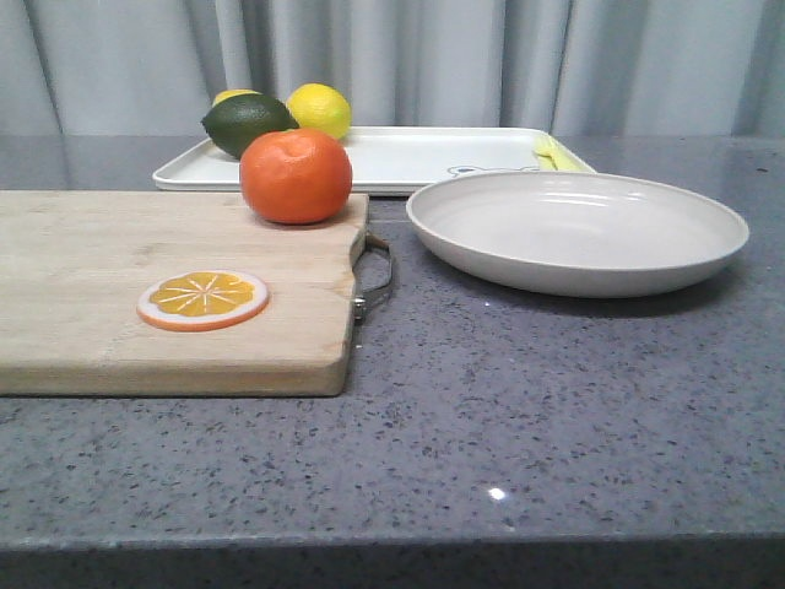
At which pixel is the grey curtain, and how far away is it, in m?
(572, 66), 0.733 m
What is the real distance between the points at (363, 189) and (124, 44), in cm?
42.4
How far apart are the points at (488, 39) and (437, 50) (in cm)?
6.8
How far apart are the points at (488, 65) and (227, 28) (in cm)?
31.4
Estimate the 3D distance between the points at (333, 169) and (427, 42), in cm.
47.1
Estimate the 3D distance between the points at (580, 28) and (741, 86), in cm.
22.6
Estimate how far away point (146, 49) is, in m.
0.710
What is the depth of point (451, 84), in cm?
74.6
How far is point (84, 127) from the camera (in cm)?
75.6
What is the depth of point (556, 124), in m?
0.756
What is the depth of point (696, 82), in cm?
76.3
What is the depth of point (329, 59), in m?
0.817
